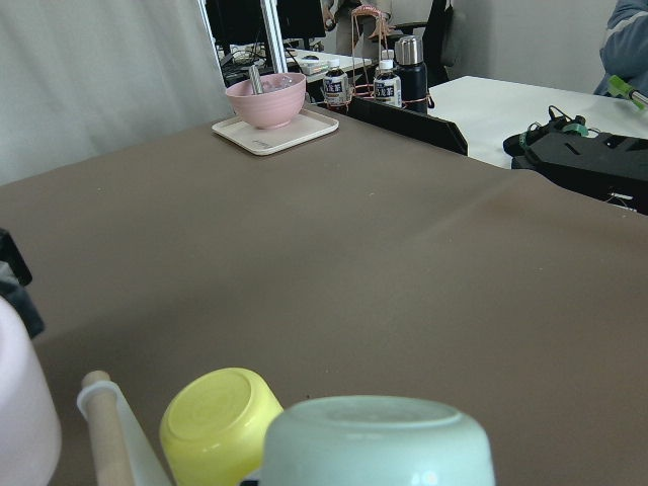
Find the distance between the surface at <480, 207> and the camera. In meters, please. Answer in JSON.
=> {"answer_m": 0.671}
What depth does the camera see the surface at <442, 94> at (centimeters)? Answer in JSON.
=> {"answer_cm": 147.8}
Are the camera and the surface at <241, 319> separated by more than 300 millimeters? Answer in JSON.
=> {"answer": true}
